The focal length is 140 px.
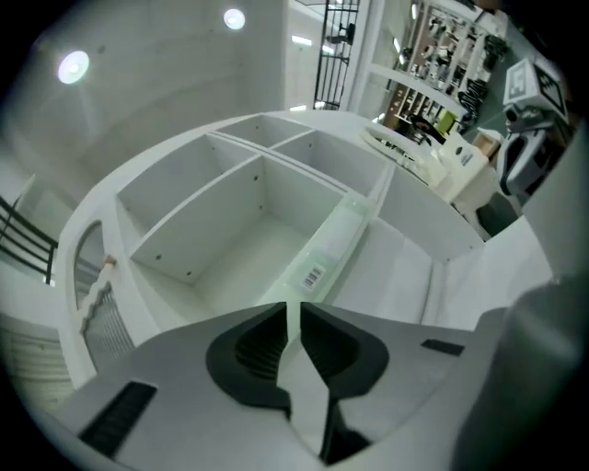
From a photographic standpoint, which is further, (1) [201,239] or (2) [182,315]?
(1) [201,239]

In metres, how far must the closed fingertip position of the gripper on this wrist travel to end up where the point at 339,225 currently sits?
0.123

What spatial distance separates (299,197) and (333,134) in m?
0.318

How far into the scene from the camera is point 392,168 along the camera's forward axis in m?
0.379

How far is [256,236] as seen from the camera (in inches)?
19.09

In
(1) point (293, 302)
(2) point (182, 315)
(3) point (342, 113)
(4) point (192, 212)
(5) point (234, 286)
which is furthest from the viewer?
(3) point (342, 113)

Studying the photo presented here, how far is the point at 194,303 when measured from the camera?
0.946ft

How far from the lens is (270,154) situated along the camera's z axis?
0.347m

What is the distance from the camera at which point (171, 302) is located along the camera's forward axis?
20.4 centimetres

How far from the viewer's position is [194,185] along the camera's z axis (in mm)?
498

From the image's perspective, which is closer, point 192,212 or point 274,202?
point 192,212

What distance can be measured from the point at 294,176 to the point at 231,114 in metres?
4.902

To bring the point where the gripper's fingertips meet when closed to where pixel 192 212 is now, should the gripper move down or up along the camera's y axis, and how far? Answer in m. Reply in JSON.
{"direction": "up", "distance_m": 0.101}

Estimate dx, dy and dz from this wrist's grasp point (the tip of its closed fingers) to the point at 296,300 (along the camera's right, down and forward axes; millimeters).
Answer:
(-5, 20, 37)

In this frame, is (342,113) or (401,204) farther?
(342,113)

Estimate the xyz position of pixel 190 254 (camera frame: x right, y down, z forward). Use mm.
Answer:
(-274, 52, 314)

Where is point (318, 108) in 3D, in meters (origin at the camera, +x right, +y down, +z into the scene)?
(0.710, -3.671, 3.158)

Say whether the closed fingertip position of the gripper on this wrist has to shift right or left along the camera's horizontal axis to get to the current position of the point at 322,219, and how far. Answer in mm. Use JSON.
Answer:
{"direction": "right", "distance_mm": 71}

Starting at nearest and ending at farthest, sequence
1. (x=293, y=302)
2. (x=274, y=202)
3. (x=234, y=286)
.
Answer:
(x=293, y=302)
(x=234, y=286)
(x=274, y=202)

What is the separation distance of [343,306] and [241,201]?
0.445 meters

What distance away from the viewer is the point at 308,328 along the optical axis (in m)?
0.093

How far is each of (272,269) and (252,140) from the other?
62.4 centimetres

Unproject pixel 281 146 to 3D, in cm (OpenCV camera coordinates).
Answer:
(-4.0, -26.6, 37.7)

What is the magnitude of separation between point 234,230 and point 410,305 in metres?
0.696

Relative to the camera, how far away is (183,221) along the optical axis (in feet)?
0.832

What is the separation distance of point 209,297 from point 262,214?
34.2 cm

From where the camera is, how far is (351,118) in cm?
142.7
